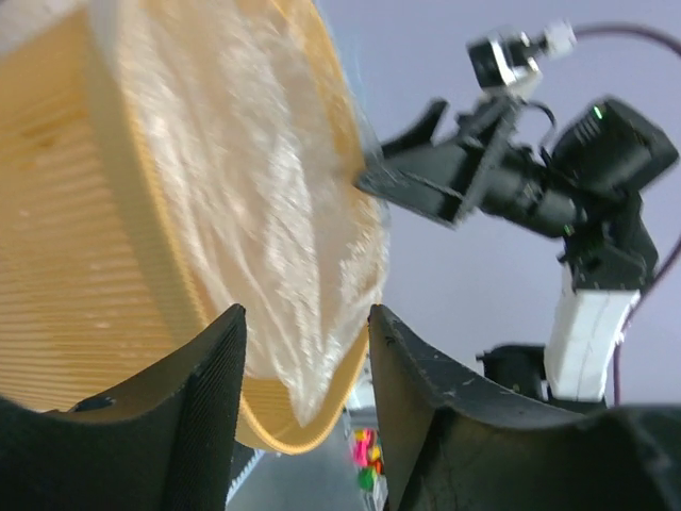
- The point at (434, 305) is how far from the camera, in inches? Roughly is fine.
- 37 inches
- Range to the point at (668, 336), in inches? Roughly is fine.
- 33 inches
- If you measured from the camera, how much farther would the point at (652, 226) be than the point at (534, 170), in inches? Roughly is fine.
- 16 inches
